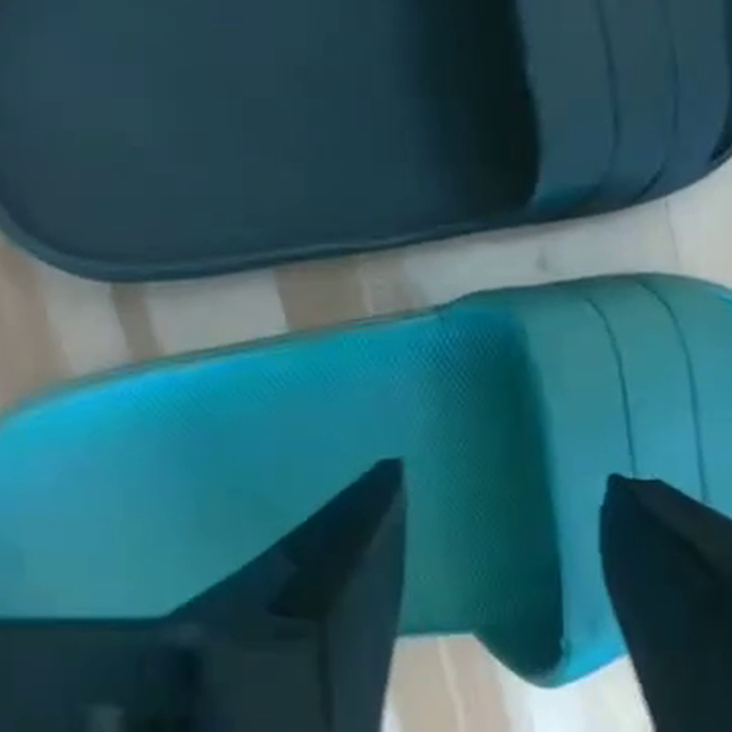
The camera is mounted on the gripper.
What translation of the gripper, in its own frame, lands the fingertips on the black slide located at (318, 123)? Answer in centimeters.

Left: 4.3 cm, up: 5.5 cm and forward: 8.6 cm.

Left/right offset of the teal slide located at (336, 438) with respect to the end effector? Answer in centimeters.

Left: 3.9 cm.

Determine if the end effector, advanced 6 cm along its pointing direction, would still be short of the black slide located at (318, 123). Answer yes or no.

Yes.

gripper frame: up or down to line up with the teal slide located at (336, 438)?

Down.

